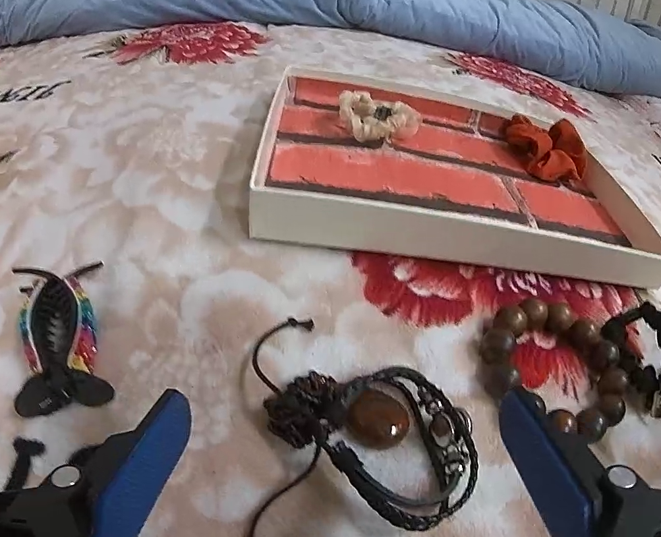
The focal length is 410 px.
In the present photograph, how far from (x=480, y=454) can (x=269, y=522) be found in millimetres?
96

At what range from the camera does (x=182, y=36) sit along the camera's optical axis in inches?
21.74

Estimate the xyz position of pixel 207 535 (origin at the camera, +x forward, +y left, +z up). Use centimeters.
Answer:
(12.1, 4.6, -9.7)

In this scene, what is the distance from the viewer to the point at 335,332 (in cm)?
19.9

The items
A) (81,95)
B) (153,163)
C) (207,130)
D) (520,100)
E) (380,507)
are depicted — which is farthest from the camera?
(520,100)

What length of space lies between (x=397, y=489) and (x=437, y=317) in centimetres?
9.9

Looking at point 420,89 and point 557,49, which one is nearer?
point 420,89

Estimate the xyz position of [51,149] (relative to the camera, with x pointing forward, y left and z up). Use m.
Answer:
(0.286, 0.246, 0.107)

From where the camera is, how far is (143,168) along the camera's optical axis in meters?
0.27

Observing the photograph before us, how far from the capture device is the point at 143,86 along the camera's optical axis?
39.4 cm

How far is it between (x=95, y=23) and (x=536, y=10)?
0.96m

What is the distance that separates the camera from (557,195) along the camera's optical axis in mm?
343

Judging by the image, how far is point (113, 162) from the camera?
277mm

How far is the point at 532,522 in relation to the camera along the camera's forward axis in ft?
0.44

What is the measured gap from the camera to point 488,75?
0.62 meters

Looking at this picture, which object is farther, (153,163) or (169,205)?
(153,163)

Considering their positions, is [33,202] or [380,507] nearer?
[380,507]

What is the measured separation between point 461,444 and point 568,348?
0.11 meters

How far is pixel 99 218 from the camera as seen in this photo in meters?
0.23

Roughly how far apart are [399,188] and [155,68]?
37.4 cm

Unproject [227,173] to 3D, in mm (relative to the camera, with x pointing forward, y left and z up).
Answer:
(282, 74, 68)

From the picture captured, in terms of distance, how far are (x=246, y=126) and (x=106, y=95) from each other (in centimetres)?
18.9

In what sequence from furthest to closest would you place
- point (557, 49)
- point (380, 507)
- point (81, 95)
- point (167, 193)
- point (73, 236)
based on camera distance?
1. point (557, 49)
2. point (81, 95)
3. point (167, 193)
4. point (73, 236)
5. point (380, 507)
